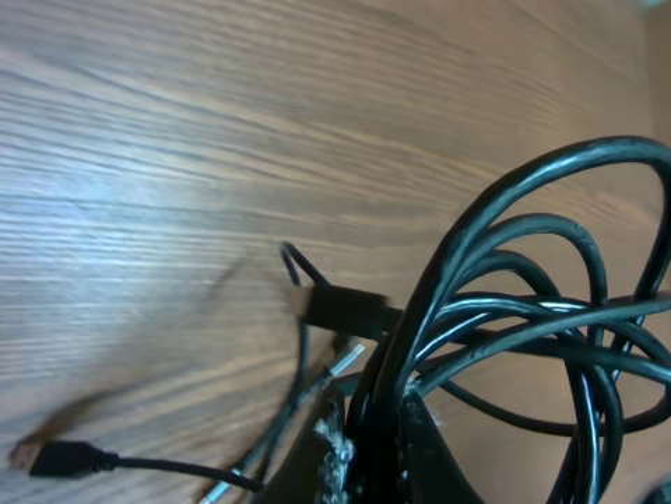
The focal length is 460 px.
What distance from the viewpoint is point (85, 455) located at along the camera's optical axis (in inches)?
9.54

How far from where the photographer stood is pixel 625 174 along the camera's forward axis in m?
0.650

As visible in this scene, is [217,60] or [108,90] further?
[217,60]

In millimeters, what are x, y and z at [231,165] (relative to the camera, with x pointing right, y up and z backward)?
(-66, 55, -300)

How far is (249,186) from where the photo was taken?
306 mm

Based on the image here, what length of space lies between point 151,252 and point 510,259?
219 mm

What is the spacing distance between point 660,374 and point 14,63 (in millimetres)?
303

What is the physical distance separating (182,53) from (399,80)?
0.601 ft

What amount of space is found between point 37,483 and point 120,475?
1.42 inches

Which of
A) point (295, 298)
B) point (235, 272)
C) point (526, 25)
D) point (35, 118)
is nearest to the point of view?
point (35, 118)

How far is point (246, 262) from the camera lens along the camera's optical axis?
0.985 ft

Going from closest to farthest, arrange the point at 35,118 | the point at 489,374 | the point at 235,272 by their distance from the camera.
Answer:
the point at 35,118
the point at 235,272
the point at 489,374

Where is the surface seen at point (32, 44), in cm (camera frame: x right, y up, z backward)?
(-15.3, 10.6, -24.6)

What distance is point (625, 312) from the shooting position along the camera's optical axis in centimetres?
11.0

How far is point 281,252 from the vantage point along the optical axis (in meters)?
0.315

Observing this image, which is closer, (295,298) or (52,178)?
(52,178)

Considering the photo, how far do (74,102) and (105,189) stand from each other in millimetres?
47

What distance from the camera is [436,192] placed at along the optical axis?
40.6cm

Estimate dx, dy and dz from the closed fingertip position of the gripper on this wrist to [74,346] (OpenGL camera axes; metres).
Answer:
(-0.141, -0.014, -0.151)

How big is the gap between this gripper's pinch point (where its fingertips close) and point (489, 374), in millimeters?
371

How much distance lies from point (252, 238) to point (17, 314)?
0.418 ft

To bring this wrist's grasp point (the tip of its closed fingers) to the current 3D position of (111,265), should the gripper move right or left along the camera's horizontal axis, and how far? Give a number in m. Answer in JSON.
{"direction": "left", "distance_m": 0.129}

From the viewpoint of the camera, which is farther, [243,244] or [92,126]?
[243,244]

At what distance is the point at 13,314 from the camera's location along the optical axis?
9.16 inches

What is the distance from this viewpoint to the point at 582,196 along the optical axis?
56.6 centimetres

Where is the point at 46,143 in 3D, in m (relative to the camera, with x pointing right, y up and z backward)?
(-0.146, 0.055, -0.246)

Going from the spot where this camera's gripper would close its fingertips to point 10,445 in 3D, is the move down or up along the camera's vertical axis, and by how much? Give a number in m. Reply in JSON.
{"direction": "down", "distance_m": 0.057}
